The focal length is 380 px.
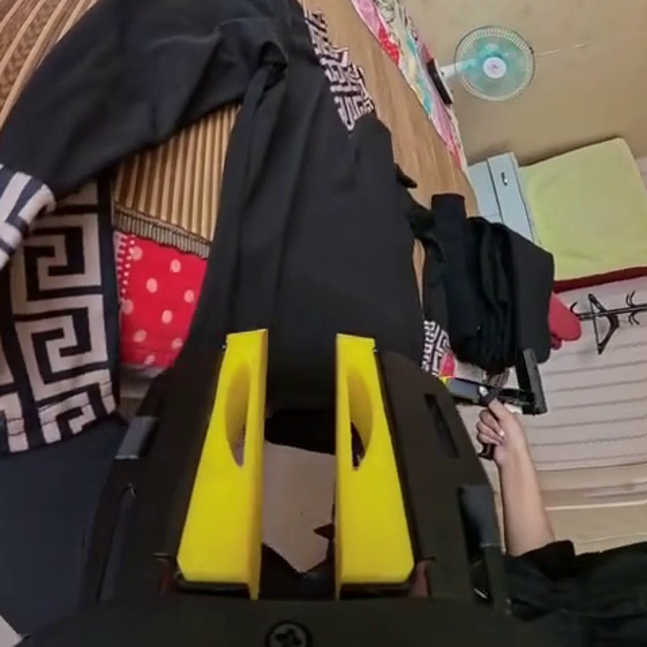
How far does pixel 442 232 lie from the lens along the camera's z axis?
42.88 inches

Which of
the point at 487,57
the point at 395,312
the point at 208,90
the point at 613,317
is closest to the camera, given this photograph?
the point at 208,90

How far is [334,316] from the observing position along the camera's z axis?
48.4 centimetres

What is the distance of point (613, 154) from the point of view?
8.659 feet

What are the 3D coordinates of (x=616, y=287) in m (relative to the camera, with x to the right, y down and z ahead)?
(2.606, -0.354, 2.804)

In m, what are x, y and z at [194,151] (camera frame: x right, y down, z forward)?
(-0.120, -0.165, 0.329)

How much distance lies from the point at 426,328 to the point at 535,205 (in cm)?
294.0

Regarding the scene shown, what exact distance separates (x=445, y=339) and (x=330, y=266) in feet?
1.902

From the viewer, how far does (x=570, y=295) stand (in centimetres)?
302.0

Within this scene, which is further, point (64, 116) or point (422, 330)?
point (422, 330)

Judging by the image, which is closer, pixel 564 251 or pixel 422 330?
pixel 422 330

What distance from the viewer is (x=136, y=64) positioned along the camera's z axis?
270mm

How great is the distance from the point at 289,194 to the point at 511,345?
83.3 cm

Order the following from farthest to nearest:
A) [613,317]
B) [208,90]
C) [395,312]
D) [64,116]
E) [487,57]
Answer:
[613,317] → [487,57] → [395,312] → [208,90] → [64,116]

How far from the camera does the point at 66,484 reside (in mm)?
197

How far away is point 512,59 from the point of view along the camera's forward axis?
1.733m

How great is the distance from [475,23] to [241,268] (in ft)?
8.480

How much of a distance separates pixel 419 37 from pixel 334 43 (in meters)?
1.804

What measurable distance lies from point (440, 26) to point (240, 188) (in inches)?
97.13

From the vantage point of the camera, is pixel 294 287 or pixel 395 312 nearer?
pixel 294 287

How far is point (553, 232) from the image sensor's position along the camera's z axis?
2.915 meters

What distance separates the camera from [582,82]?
216.8 centimetres

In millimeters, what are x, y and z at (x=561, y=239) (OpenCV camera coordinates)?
(2041, -744, 2875)
